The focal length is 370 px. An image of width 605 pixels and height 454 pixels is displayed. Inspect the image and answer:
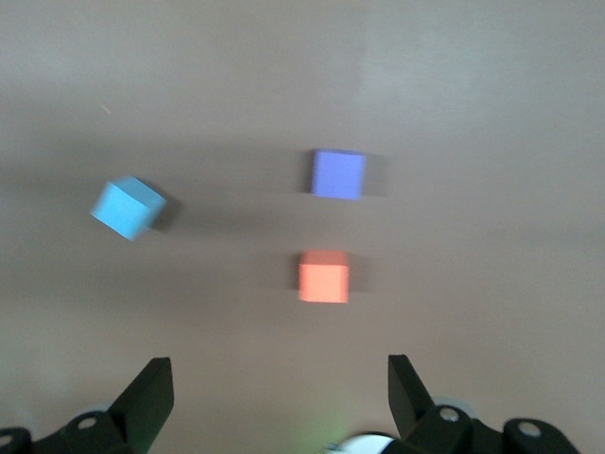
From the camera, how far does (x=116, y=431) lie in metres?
0.100

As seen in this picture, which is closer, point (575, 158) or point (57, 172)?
point (575, 158)

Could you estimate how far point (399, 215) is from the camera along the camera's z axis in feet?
1.833

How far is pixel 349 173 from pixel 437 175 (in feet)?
0.473

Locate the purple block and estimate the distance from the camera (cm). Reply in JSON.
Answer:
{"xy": [337, 173], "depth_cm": 48.7}

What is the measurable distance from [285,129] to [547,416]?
2.256 ft

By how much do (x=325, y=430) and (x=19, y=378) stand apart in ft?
2.002

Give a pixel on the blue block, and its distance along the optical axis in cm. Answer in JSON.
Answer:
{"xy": [127, 208], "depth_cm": 52.4}

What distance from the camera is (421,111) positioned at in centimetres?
50.8

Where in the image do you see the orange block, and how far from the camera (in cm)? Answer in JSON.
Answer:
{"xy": [322, 276], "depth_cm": 53.5}

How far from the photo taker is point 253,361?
2.178 ft

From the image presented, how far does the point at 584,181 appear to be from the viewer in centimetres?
52.3

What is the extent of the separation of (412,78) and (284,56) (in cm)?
17.8

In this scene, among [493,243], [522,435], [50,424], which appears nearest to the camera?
[522,435]

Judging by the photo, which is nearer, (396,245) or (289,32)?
(289,32)

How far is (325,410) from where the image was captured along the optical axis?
2.260 feet

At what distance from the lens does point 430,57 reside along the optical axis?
48.6 cm

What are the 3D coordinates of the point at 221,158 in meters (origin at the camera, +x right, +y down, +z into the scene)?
(-0.125, -0.105, 0.550)

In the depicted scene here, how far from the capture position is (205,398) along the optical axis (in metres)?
0.699

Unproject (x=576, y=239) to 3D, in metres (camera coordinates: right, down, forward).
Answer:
(0.413, 0.017, 0.551)
